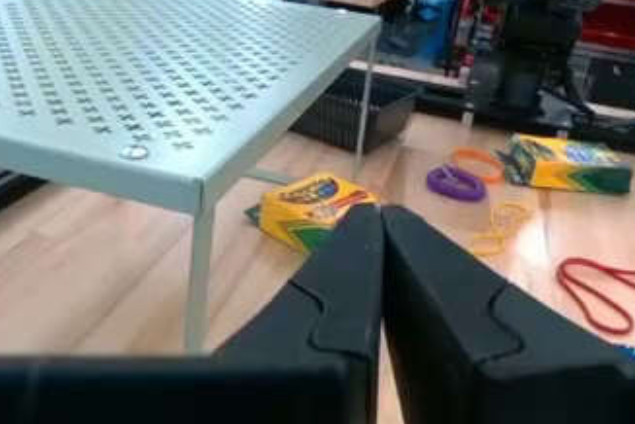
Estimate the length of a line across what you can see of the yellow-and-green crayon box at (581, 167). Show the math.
Actual span ≈ 10.9 cm
Edge pixels: (512, 159), (632, 173)
Span in the image = sqrt((632 - 512)^2 + (173 - 159)^2) = 121 px
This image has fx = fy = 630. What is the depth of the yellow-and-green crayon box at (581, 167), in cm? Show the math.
Depth = focal length * actual span / span in the image = 630 * 10.9 / 121 = 56.8 cm
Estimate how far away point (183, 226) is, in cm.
45.7
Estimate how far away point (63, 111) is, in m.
0.236
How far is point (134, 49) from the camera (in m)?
0.325
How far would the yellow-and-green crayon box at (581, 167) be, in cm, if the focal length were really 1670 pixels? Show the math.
Depth = focal length * actual span / span in the image = 1670 * 10.9 / 121 = 150.4 cm
